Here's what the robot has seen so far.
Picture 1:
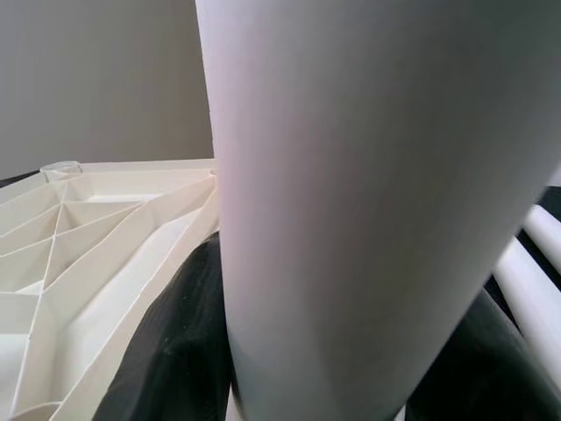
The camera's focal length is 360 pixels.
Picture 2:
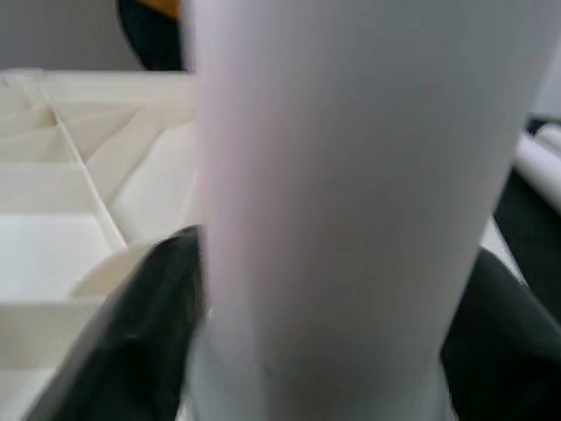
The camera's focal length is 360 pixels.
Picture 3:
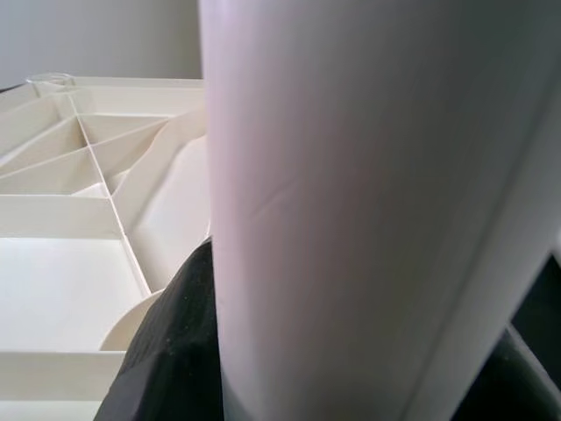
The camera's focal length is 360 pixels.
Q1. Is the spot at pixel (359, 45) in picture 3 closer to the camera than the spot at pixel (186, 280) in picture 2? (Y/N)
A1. Y

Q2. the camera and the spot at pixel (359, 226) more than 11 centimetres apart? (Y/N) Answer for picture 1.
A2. N

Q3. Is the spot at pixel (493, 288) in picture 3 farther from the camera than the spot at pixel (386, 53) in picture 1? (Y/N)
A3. Y

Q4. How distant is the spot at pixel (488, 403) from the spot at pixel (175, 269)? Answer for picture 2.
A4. 5.9 centimetres

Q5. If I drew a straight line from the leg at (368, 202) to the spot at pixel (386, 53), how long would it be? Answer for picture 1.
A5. 2.0 centimetres

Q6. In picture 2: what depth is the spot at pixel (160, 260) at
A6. 6.9 centimetres

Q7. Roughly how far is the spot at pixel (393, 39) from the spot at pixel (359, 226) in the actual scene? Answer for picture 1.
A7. 2.6 centimetres

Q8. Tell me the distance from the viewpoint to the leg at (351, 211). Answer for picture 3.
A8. 5.2 centimetres

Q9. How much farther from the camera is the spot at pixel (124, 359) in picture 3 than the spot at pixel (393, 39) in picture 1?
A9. 2.0 centimetres

